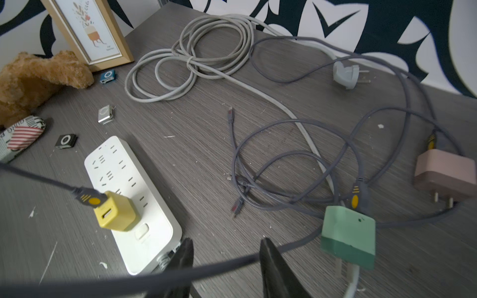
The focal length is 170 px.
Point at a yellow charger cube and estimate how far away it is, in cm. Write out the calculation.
Position in the image: (116, 215)
Edges: (101, 204), (133, 224)
Size in the image = √((133 − 101)² + (224 − 204)²) = 38 px
Physical size ≈ 4.7 cm
Depth = focal length × physical size ÷ size in the image = 170 × 4.7 ÷ 38 = 21.0 cm
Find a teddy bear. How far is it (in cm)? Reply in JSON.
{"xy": [33, 77], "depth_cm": 41.4}
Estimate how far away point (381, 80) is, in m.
0.290
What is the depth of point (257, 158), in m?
0.274
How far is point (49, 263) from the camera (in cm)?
26.8
